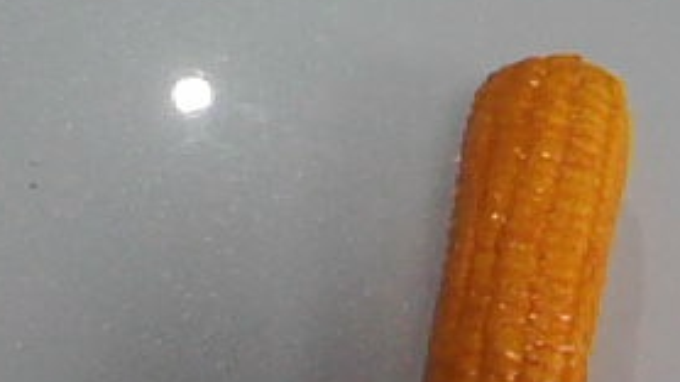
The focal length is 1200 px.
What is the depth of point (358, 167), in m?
0.349
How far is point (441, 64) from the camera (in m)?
0.367
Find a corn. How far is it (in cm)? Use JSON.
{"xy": [546, 143], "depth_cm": 30.3}
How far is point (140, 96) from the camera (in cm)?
35.7
